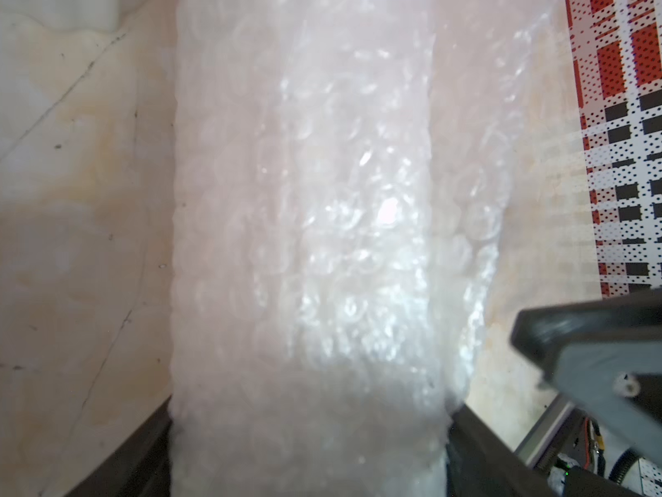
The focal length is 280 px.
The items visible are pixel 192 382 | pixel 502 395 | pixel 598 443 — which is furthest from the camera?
pixel 598 443

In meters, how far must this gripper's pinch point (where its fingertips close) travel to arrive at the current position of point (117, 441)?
0.074

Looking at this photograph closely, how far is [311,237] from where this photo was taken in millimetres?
55

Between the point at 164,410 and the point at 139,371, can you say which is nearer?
the point at 164,410

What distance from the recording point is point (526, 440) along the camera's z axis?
0.909ft

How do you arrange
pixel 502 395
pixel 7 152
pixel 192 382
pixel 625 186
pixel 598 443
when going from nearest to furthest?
pixel 192 382
pixel 7 152
pixel 502 395
pixel 598 443
pixel 625 186

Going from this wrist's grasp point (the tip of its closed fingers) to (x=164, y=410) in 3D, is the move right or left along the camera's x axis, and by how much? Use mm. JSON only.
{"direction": "left", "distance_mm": 42}

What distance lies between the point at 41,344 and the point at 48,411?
0.021 m

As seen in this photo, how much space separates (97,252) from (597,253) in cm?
62.1

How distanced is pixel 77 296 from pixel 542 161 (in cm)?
41.6

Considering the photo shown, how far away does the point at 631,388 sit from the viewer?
91mm

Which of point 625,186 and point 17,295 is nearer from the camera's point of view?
point 17,295

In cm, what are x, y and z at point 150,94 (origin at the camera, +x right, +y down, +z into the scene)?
(-7.3, -5.8, 10.6)

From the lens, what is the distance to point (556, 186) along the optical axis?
1.159 feet

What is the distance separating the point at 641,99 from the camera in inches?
16.31

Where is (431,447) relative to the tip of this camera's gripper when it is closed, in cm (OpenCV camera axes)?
(3.0, -0.6, -2.7)

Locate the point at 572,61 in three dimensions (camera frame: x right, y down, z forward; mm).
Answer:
(336, -246, 414)

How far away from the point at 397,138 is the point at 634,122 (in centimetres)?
56.6

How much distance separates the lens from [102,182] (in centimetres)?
9.7

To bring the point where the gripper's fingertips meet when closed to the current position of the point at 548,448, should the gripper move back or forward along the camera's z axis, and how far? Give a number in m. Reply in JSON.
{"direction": "forward", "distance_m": 0.190}

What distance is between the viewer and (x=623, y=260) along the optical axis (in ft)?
1.471

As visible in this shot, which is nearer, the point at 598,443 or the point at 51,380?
the point at 51,380

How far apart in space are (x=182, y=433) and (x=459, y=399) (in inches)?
2.71

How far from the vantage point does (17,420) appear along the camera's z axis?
84mm

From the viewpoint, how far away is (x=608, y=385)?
0.092 meters

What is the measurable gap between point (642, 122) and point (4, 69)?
2.096 feet

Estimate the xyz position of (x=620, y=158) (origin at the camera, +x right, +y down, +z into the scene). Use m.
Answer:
(0.417, -0.122, 0.435)
